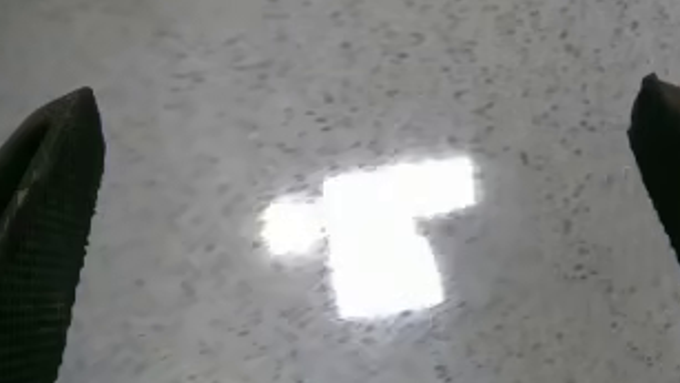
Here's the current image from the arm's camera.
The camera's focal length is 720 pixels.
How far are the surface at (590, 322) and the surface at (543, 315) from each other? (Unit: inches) 1.0in
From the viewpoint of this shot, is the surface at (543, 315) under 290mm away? No
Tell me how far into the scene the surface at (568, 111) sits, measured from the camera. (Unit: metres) 0.345m
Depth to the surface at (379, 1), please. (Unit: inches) 12.5in
